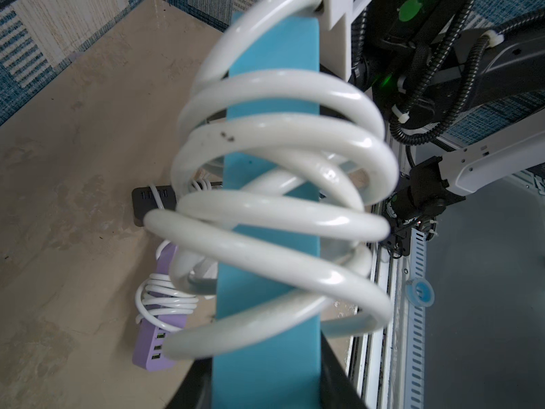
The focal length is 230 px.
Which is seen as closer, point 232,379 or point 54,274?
point 232,379

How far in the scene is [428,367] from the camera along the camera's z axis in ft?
1.421

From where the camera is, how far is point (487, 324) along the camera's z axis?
49.6cm

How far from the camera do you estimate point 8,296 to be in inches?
12.03

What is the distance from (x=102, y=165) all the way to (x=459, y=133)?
0.903m

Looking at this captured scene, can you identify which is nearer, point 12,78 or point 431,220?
point 12,78

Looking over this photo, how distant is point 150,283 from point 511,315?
73.0 cm

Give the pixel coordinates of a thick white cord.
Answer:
[285, 141]

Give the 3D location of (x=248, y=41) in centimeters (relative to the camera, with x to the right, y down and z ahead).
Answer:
(-0.7, -4.6, 6.8)

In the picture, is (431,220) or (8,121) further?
(431,220)

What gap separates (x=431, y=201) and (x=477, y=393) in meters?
0.342

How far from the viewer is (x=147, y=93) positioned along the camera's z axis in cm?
46.3

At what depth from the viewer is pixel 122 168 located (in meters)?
0.401

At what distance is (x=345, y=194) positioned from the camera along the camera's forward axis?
0.067 metres

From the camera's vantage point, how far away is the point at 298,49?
77 mm

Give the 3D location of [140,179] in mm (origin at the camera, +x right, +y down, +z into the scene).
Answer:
(-236, -42, 404)

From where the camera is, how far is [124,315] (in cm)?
33.5

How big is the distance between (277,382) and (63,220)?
1.427 ft
